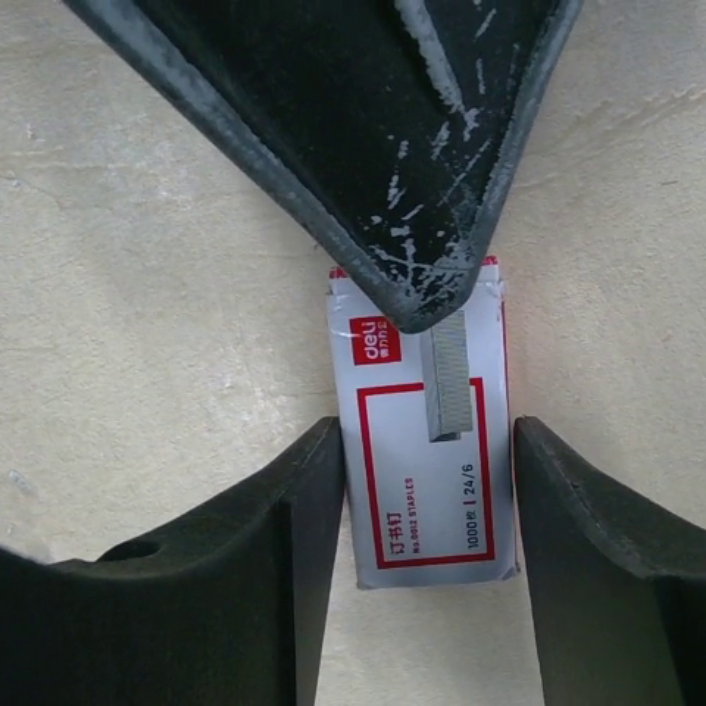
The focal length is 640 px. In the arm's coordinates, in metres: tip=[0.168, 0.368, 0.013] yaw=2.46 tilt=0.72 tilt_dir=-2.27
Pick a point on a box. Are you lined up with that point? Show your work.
Box: at (430, 489)
Spot straight below the gripper: (428, 428)
Gap right in the image: about 0.000 m
Gap up in the image: about -0.010 m
Image right, in the arm's axes = (cos(yaw), sin(yaw)) = (cos(2.46), sin(2.46)) = (-0.777, 0.630)
Image up, in the arm's axes = (-sin(yaw), cos(yaw)) = (-0.630, -0.777)
Move = gap right * image right + gap up * image up = 0.000 * (-0.777, 0.630) + (-0.010) * (-0.630, -0.777) = (0.006, 0.008) m
Target = tip + move = (0.168, 0.368) + (0.006, 0.008) = (0.174, 0.376) m
Length of the move = sqrt(0.006^2 + 0.008^2) = 0.010 m
Lined up (within 0.02 m)? 0.010 < 0.02, so yes
